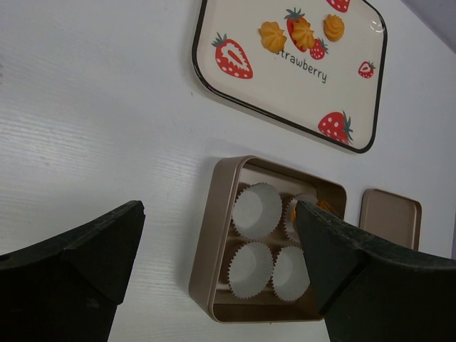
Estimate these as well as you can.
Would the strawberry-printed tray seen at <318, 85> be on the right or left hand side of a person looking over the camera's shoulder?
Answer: right
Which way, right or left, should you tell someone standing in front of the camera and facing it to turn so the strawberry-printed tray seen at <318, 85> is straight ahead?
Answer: left
